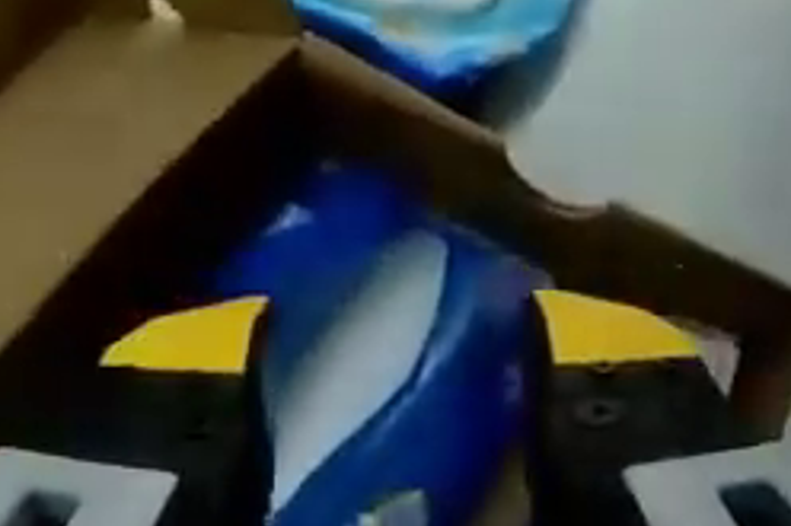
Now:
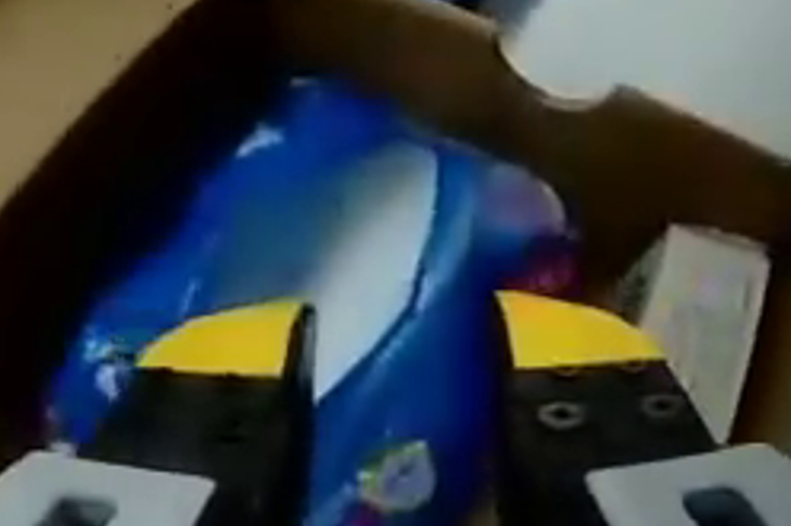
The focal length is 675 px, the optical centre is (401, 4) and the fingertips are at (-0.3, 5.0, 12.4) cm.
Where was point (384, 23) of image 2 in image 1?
[404, 127]
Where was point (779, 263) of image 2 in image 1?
[747, 354]
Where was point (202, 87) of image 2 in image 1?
[236, 173]
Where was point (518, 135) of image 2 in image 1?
[522, 231]
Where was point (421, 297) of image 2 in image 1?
[423, 372]
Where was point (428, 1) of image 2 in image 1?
[445, 114]
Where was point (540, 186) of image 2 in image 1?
[540, 275]
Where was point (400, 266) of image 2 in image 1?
[406, 344]
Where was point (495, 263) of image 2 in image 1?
[493, 341]
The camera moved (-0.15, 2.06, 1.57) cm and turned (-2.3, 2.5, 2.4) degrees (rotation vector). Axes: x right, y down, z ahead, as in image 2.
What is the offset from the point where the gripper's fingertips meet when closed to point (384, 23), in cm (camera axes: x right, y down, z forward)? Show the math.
In image 1: (404, 127)
Lens distortion: small
Corrected for the turn = (404, 127) rotated by (2.3, -2.5, -2.4) degrees = (379, 100)
Disparity in y = 100 − 23 = 77 px
Pixels from centre = 100 − 4 = 96 px
Depth = (focal length × move down − pixels from centre × move ahead) ÷ disparity = (675 × 2.06 − 96 × 1.57) ÷ 77 = (1390.5 − 150.72) ÷ 77 = 1239.78 ÷ 77 = 16.1 cm
Right of the camera = (x − centre x) × depth ÷ focal length = (384 − 401) × 16.1 ÷ 675 = -0.4 cm
Down from the camera = (y − centre y) × depth ÷ focal length = (23 − 4) × 16.1 ÷ 675 = 0.5 cm
Offset = (right, down, depth) − fingertips = (-0.4, 0.5, 16.1) − (-0.3, 5.0, 12.4) = (-0.1, -4.5, 3.7) cm
Between the fingers? no
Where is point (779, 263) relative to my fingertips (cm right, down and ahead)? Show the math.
In image 1: (747, 354)
Lens distortion: too large to triangulate
Depth by eye ≈ 13.3 cm
Right of the camera ≈ 8.9 cm
Down from the camera ≈ 6.1 cm
Offset = (right, down, depth) − fingertips = (8.9, 6.1, 13.3) − (-0.3, 5.0, 12.4) = (9.2, 1.1, 0.9) cm
Between the fingers? no
